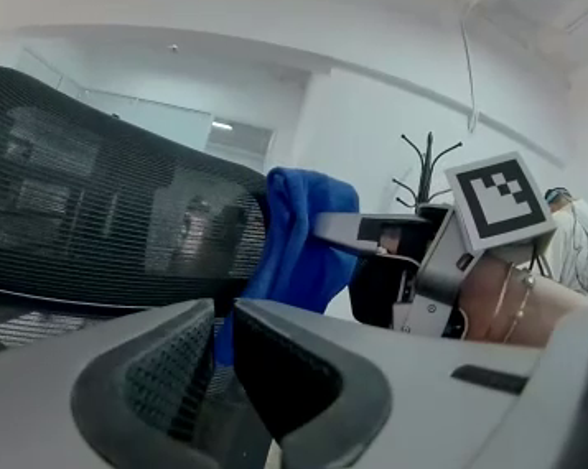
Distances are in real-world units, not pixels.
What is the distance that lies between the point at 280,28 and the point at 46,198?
5.668ft

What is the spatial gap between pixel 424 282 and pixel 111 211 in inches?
9.12

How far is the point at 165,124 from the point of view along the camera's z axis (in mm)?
2985

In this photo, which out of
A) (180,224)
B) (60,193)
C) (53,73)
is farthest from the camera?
(53,73)

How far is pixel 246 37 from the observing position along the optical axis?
124.0 centimetres

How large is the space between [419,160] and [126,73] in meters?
3.708

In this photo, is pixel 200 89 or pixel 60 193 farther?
pixel 200 89

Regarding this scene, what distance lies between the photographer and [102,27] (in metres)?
1.083

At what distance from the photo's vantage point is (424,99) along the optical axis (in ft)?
4.911

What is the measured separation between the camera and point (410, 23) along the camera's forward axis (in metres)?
1.393

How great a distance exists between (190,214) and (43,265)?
5.07 inches

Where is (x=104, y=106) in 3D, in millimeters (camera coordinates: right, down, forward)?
(-2863, -1934, 2746)

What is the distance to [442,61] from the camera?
1.452 metres

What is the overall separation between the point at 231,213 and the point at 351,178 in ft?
4.258

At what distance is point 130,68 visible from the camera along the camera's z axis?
7.935 ft

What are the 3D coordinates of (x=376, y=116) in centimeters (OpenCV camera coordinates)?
(53.6, -69.8, 144.8)

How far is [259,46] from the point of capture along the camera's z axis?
1.321m

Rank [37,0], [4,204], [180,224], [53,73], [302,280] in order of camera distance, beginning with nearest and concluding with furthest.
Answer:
[4,204], [180,224], [302,280], [37,0], [53,73]

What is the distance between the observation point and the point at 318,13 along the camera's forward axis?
1295mm

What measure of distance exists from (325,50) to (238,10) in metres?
0.654

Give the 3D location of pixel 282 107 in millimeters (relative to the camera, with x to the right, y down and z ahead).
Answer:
(-93, -1700, 3114)

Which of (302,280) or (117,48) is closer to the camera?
(302,280)

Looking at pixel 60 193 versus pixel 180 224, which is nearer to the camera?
pixel 60 193
